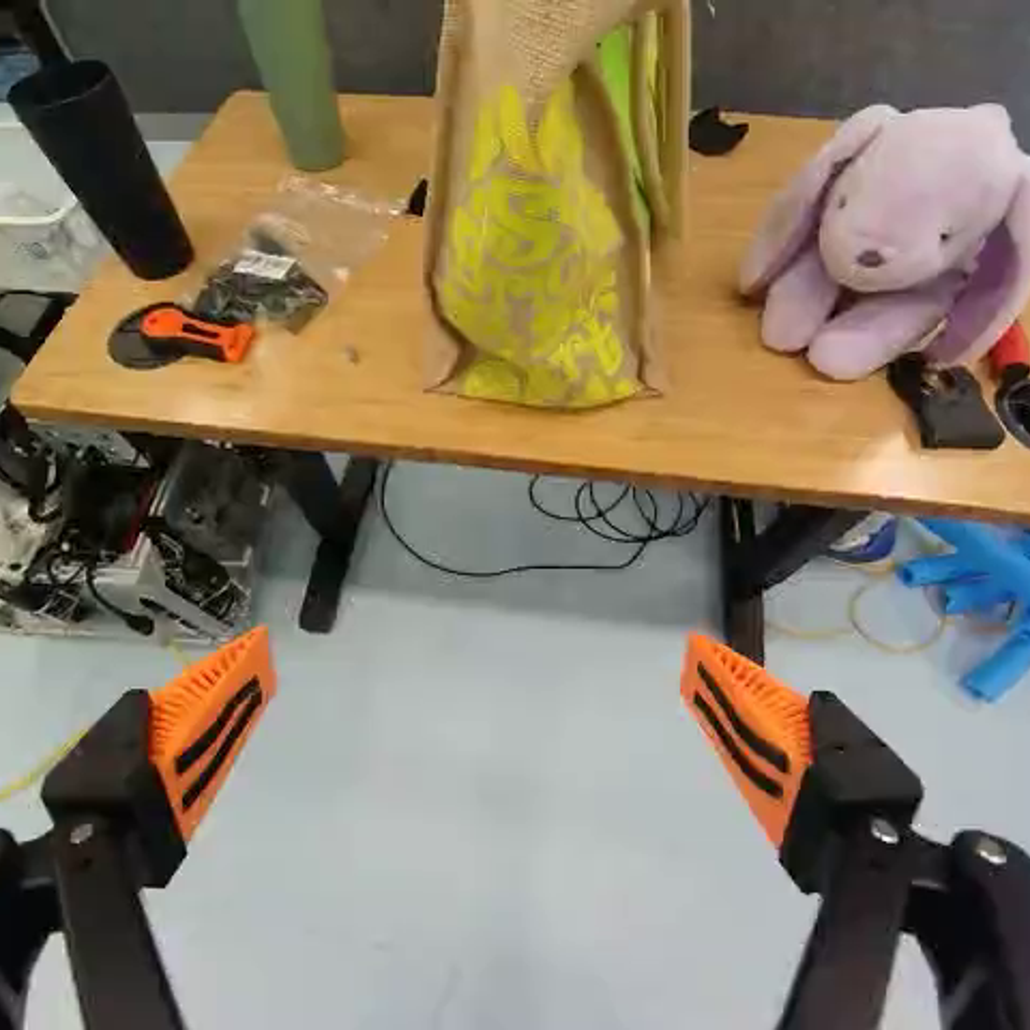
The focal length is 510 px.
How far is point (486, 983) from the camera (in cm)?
82.5
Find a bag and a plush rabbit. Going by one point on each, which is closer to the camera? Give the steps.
Bag: at (543, 269), depth ≈ 30.9 cm
Plush rabbit: at (908, 247), depth ≈ 36.0 cm
Compare the depths: 30.9 < 36.0
Answer: bag
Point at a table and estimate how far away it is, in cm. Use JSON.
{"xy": [352, 395], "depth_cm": 46.8}
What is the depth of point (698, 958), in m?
0.836
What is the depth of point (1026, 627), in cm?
94.5
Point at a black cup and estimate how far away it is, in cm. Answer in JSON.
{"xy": [101, 172], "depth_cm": 45.0}
